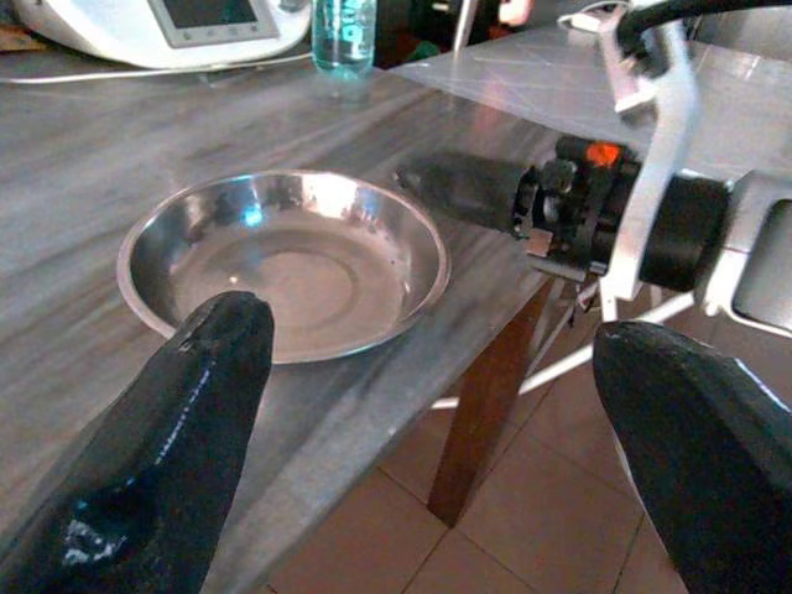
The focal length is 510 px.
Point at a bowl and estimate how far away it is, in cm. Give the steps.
Pixel: (286, 260)
Edges: (118, 267), (449, 267)
Size in the image = 449 − 118 = 331 px
Actual size ≈ 16.6 cm
Distance from the camera = focal length × actual size ÷ size in the image = 510 × 16.6 ÷ 331 = 25.6 cm
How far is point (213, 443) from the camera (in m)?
0.073
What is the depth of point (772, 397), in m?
0.071
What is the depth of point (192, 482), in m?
0.067
